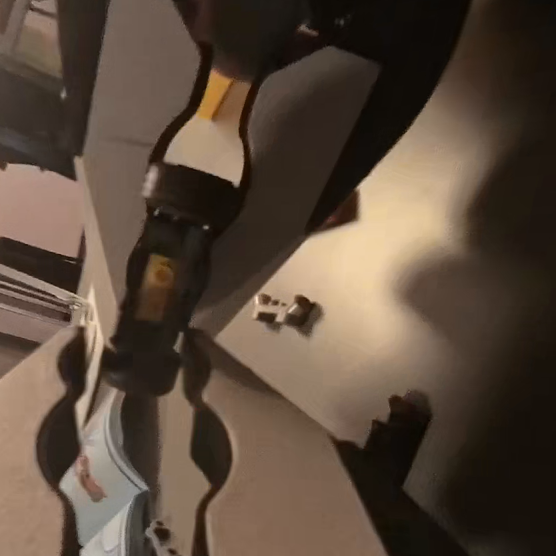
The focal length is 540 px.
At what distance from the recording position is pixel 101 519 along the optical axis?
0.998ft

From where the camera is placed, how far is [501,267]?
0.156 metres

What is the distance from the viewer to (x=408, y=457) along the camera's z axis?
0.497ft

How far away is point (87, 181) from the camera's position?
0.146 meters
